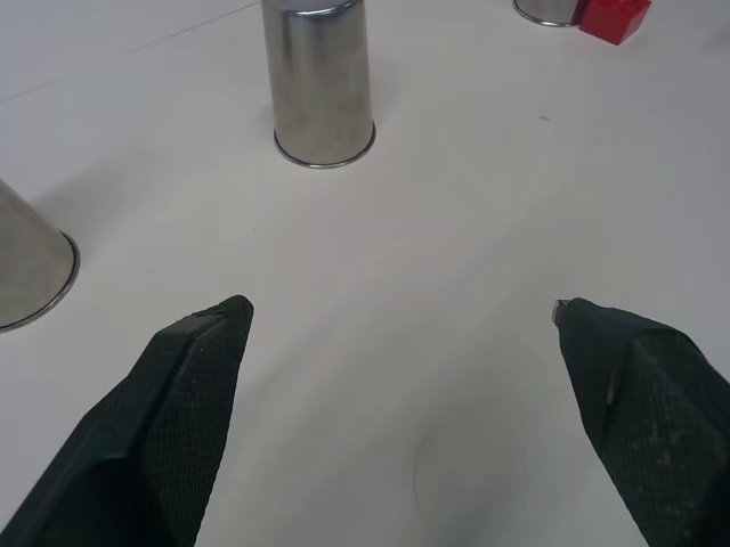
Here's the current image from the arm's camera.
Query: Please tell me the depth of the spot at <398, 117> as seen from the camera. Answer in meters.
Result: 0.272
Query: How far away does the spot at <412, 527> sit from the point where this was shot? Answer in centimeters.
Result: 15.4
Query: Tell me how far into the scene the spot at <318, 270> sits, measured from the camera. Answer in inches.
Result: 8.5
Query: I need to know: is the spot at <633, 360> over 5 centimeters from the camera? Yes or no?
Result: yes
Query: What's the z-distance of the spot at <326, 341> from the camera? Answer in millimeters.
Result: 193
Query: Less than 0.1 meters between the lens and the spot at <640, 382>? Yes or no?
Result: yes
